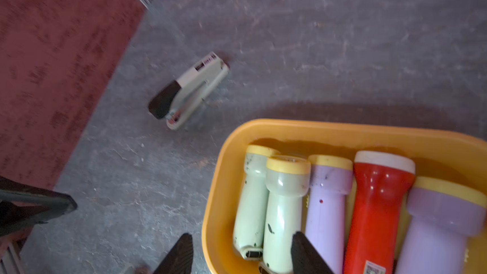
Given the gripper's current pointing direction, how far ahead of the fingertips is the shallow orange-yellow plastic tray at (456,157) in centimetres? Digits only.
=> 7.0
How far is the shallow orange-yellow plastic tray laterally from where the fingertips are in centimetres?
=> 17.6 to the right
